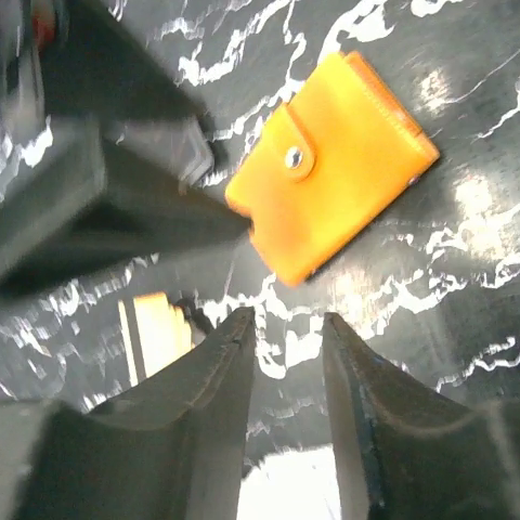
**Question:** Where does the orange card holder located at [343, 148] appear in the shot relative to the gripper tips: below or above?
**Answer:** above

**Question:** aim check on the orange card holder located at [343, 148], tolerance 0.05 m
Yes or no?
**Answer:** yes

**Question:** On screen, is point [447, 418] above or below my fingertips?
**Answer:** below

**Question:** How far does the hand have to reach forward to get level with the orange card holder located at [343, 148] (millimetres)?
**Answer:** 113 mm

